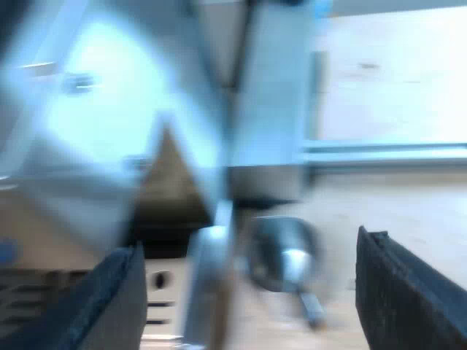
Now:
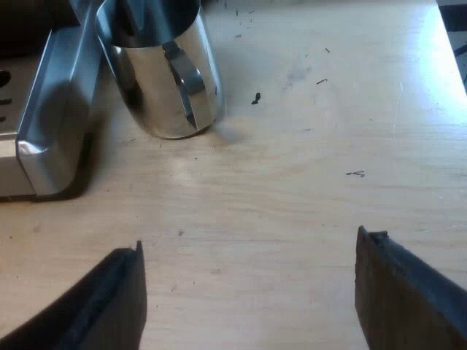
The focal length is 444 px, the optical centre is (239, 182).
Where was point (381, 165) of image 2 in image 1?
out of view
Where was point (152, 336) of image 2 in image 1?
out of view
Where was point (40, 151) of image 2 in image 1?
out of view
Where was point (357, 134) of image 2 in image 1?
hidden
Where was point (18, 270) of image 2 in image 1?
out of view
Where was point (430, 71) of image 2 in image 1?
out of view
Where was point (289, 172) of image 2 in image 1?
out of view
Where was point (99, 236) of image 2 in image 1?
out of view
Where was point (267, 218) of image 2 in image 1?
out of view
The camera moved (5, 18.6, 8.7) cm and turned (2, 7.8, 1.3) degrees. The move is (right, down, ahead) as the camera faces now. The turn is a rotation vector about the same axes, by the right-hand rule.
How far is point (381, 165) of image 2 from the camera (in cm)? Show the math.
Match in image 1: out of view, so can't triangulate
Estimated depth ≈ 31.8 cm
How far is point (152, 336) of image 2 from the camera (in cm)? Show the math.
Match in image 1: out of view, so can't triangulate
Estimated depth ≈ 27.1 cm
